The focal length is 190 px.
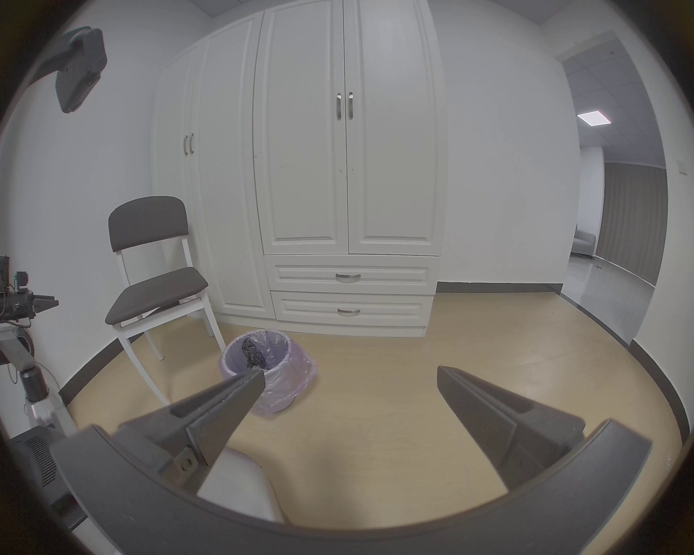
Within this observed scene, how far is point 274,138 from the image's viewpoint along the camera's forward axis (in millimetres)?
629

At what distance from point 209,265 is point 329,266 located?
0.688 meters

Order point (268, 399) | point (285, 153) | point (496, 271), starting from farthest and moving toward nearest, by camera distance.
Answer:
point (496, 271) → point (285, 153) → point (268, 399)

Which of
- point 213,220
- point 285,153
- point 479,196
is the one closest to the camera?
point 285,153

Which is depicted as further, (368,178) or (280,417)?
(368,178)

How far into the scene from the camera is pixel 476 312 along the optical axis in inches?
43.84

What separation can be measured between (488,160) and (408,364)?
142.0 centimetres

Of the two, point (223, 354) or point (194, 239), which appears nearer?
point (223, 354)

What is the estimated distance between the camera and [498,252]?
1.220 metres

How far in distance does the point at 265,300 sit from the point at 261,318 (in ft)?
0.441

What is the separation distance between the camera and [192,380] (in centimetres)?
62.5

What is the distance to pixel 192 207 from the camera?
77.1 centimetres

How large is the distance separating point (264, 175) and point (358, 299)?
691 millimetres

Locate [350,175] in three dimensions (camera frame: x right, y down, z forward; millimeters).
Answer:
(13, -396, 667)

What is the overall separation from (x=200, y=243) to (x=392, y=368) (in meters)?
1.155

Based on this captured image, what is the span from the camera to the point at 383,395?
629 mm

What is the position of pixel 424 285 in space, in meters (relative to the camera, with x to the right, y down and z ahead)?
(0.345, 0.035, 0.799)

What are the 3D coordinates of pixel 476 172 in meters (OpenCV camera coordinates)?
(0.894, -0.726, 1.032)

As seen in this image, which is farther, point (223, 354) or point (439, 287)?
point (439, 287)

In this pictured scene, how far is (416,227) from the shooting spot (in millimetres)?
714

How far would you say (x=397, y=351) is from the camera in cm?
85.2

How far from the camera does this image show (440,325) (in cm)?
101.2

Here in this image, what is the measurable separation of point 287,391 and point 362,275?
53.5 cm
